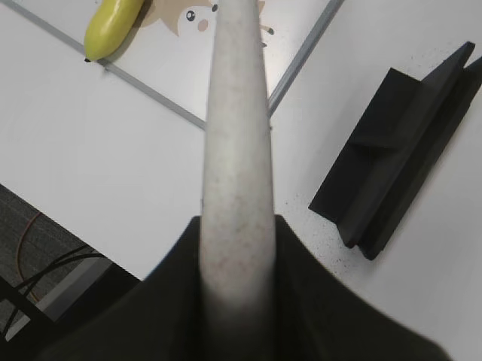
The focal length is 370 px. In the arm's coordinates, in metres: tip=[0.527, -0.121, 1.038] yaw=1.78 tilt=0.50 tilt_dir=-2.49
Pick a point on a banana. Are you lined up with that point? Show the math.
Banana: at (109, 26)
Going straight down, the gripper lands at: (238, 244)
Gap right in the image ≈ -0.179 m
Gap up in the image ≈ 0.173 m
Image right, in the arm's axes = (cos(yaw), sin(yaw)) = (cos(1.78), sin(1.78)) = (-0.208, 0.978)
Image up, in the arm's axes = (-sin(yaw), cos(yaw)) = (-0.978, -0.208)
Move = gap right · image right + gap up · image up = -0.179 · (-0.208, 0.978) + 0.173 · (-0.978, -0.208) = (-0.132, -0.211) m
New position = tip + move = (0.527, -0.121) + (-0.132, -0.211) = (0.395, -0.332) m
Length of the move = √((-0.132)² + (-0.211)²) = 0.249 m
Lined up (within 0.02 m)? 0.249 ≥ 0.02, so no
